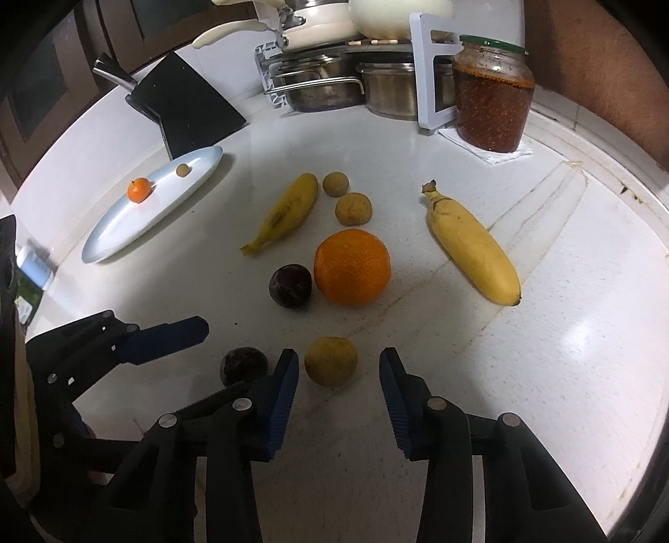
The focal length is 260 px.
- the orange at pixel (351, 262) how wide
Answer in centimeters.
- 4.4 centimeters
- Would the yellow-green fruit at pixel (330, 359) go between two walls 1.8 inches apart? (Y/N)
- Y
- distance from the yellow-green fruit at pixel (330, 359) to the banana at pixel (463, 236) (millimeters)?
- 109 millimeters
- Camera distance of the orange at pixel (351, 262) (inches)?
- 5.5 inches
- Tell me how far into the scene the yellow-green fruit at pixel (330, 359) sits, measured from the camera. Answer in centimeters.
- 12.0 centimeters
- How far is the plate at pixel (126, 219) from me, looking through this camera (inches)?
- 12.7 inches
